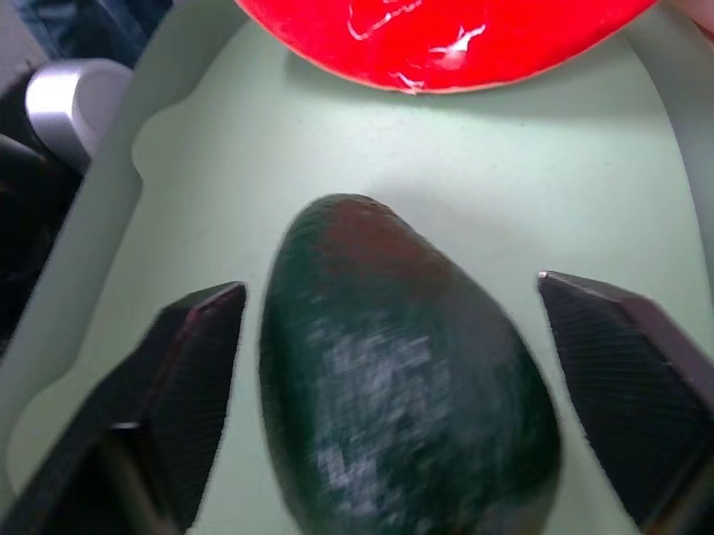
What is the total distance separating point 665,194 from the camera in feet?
0.446

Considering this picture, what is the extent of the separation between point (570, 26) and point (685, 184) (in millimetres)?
62

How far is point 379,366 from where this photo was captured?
0.222 ft

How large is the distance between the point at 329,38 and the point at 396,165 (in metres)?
0.044

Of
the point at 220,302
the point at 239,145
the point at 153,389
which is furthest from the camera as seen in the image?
the point at 239,145

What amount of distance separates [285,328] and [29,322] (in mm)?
96

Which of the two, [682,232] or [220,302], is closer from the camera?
[220,302]

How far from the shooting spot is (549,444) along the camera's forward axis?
0.069m

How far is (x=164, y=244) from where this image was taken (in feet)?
0.471

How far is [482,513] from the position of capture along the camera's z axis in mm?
62

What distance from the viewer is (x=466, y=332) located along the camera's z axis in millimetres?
71

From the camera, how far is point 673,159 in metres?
0.140

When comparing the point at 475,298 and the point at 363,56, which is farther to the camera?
the point at 363,56

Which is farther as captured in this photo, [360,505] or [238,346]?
[238,346]

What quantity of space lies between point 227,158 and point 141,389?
4.30 inches

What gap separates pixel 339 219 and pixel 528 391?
0.168 ft

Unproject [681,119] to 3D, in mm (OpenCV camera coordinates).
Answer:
(110, -48, 145)

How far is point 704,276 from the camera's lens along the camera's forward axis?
12.6 centimetres

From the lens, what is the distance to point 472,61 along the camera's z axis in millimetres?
131

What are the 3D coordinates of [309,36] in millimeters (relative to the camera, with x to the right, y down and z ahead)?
(-12, -70, 134)

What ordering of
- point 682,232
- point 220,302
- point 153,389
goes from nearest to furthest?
point 153,389 → point 220,302 → point 682,232

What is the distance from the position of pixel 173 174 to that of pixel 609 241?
0.143 meters

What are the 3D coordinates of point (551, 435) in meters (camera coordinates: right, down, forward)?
(0.032, 0.027, 0.069)
